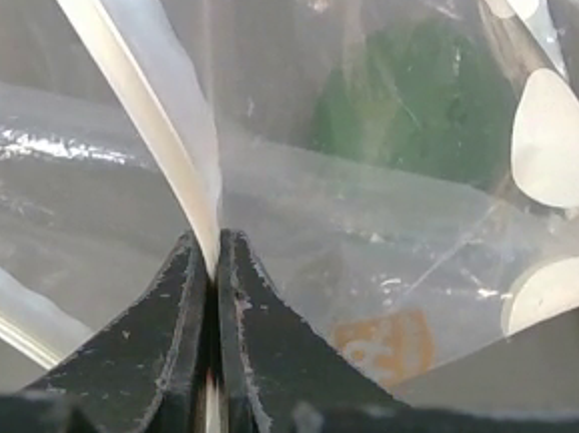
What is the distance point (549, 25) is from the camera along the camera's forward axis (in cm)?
28.2

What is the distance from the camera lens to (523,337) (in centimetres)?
29.7

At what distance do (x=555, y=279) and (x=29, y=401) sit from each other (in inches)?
10.30

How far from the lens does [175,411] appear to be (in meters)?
0.074

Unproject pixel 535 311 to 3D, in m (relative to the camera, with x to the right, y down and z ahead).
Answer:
(0.084, 0.032, 0.277)

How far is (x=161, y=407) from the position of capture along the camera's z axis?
72 millimetres

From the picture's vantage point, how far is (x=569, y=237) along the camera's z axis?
0.275 metres

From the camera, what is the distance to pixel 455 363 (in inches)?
11.74

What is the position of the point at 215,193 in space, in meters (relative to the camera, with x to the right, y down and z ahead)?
(-0.012, -0.004, 0.131)

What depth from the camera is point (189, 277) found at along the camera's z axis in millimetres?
117

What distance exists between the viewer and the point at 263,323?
0.100 meters

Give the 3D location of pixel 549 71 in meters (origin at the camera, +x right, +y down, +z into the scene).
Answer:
(0.093, -0.052, 0.285)

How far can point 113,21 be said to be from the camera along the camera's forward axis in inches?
4.50
